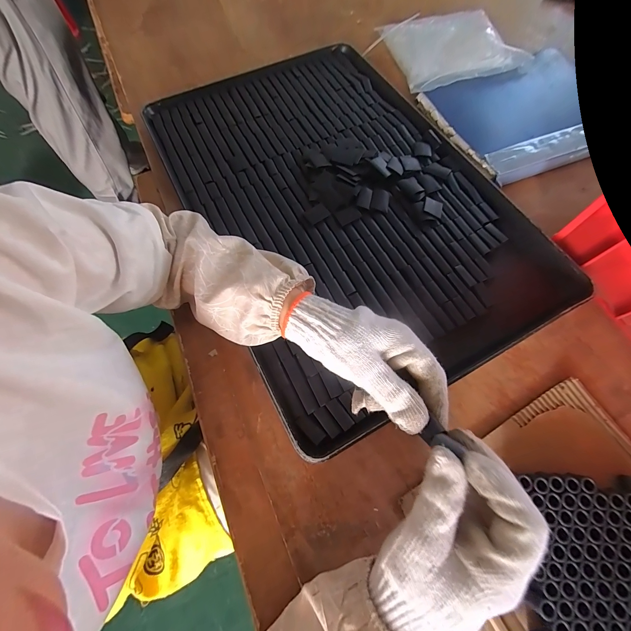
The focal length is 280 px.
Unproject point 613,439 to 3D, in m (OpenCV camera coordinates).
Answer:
(0.305, 0.127, 0.286)

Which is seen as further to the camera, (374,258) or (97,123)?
(97,123)

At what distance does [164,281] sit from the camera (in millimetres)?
292

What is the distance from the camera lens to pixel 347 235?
0.375 m

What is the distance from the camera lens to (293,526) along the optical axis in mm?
267

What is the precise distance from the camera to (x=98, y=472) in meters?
0.217

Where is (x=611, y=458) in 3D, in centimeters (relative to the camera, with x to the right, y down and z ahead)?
(29.5, 14.2, 27.9)

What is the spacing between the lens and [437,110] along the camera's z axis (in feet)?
1.533

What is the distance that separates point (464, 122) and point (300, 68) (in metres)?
0.308

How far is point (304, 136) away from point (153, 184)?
258mm

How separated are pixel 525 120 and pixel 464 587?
0.614 meters

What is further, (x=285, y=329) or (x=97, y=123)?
(x=97, y=123)

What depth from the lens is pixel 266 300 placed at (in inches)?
9.75

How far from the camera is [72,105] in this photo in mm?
739

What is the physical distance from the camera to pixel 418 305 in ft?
1.102

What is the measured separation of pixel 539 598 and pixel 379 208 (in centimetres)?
42.1

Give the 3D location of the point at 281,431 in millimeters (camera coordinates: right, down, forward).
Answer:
(-36, 124, 300)

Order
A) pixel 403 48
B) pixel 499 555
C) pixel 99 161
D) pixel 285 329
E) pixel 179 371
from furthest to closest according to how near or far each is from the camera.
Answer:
pixel 99 161 → pixel 403 48 → pixel 179 371 → pixel 285 329 → pixel 499 555

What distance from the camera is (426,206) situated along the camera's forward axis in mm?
379

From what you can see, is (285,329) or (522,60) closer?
(285,329)

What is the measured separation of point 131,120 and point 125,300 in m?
0.462

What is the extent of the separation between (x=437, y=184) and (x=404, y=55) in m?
0.307

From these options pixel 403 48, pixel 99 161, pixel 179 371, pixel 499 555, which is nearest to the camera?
pixel 499 555
